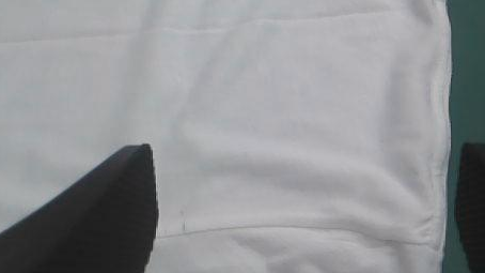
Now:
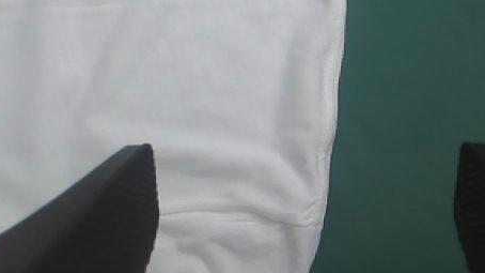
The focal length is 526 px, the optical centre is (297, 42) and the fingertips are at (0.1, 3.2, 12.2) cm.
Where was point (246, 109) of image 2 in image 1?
[347, 123]
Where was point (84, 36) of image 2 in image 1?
[189, 54]
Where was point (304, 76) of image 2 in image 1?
[409, 89]
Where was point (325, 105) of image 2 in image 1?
[435, 117]
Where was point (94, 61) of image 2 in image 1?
[196, 75]
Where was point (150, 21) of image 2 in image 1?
[251, 42]
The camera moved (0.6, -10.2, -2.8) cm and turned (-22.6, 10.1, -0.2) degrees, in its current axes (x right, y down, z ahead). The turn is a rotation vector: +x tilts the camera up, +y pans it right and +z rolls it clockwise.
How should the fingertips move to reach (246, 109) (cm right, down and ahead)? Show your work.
Same point in image 1: (347, 123)
Lens distortion: small
Corrected for the turn = (347, 123) rotated by (22.6, -10.1, 0.2) degrees = (253, -88)
Parallax in y = -88 - 109 = -197 px
Pixels from centre = -88 - 42 = -130 px
Depth = (focal length × move down - pixels from centre × move ahead) / parallax = (526 × (-10.2) - (-130) × (-2.8)) / (-197) = (-5365.2 - 364) / (-197) = -5729.2 / (-197) = 29.1 cm
Right of the camera = (x - centre x) × depth / focal length = (246 - 297) × 29.1 / 526 = -2.8 cm
Down from the camera = (y - centre y) × depth / focal length = (109 - 42) × 29.1 / 526 = 3.7 cm
From the fingertips = (right, down, depth) - fingertips = (-2.8, 3.7, 29.1) - (0.1, 3.2, 12.2) = (-2.9, 0.5, 16.9) cm
Is that point where the fingertips would close? no
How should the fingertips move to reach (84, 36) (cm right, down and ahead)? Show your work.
Same point in image 1: (189, 54)
Lens distortion: small
Corrected for the turn = (189, 54) rotated by (22.6, -10.1, 0.2) degrees = (74, -170)
Parallax in y = -170 - 36 = -206 px
Pixels from centre = -170 - 42 = -212 px
Depth = (focal length × move down - pixels from centre × move ahead) / parallax = (526 × (-10.2) - (-212) × (-2.8)) / (-206) = (-5365.2 - 593.6) / (-206) = -5958.8 / (-206) = 28.9 cm
Right of the camera = (x - centre x) × depth / focal length = (84 - 297) × 28.9 / 526 = -11.7 cm
Down from the camera = (y - centre y) × depth / focal length = (36 - 42) × 28.9 / 526 = -0.3 cm
From the fingertips = (right, down, depth) - fingertips = (-11.7, -0.3, 28.9) - (0.1, 3.2, 12.2) = (-11.8, -3.5, 16.7) cm
Is that point where the fingertips would close? no
